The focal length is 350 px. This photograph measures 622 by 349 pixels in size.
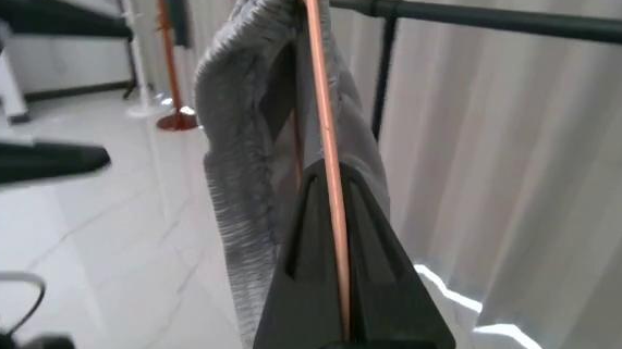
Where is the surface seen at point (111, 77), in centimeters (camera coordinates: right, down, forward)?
(-204.0, -99.2, 352.3)

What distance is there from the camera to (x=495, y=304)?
128.8 centimetres

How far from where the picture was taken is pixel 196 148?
8.126ft

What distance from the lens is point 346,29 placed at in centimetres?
144.6

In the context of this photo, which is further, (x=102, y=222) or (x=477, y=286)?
(x=102, y=222)

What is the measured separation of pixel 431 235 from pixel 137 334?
1205mm

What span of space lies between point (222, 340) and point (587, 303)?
1194 millimetres

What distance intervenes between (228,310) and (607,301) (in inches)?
49.28

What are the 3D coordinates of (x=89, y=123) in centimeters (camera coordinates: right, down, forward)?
(-181.4, -42.0, 281.1)

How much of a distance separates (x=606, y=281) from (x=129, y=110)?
3.338 meters

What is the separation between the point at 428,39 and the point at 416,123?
0.299 meters

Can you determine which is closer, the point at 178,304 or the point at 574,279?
the point at 574,279

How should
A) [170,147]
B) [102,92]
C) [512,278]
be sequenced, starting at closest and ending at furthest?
[512,278] → [170,147] → [102,92]

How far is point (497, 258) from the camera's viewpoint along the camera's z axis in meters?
1.270

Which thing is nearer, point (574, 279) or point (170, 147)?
point (574, 279)

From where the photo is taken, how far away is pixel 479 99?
1.144m

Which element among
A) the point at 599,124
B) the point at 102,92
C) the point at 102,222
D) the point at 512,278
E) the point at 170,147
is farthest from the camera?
the point at 102,92

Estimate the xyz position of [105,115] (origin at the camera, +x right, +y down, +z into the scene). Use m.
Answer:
(-1.765, -0.505, 2.946)

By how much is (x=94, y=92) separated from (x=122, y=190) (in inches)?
83.37

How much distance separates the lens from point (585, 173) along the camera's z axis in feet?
3.211

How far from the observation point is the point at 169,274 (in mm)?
1478

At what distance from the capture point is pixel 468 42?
1.108m

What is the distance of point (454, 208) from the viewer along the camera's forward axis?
1354 mm
